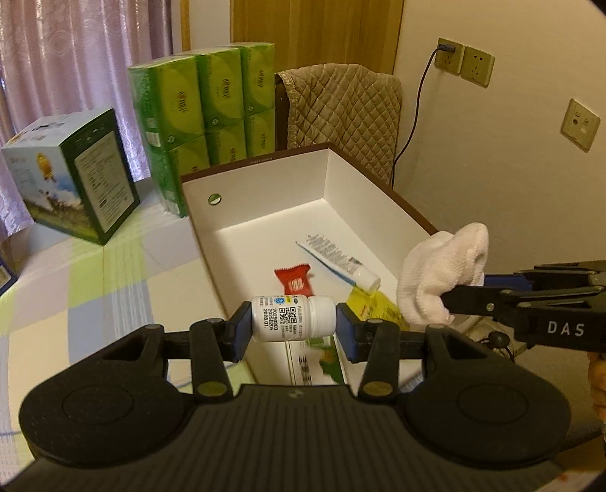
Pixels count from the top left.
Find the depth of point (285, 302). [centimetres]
14.8 cm
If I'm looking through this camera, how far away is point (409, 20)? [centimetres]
58.2 cm
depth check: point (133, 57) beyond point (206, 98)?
yes
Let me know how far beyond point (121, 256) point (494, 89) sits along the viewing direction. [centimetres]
8.9 cm
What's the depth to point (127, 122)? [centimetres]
103.3 cm
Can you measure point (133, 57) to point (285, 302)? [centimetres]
133.5 cm
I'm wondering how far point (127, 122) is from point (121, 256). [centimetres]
97.4 cm
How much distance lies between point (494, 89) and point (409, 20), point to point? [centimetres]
32.4 cm
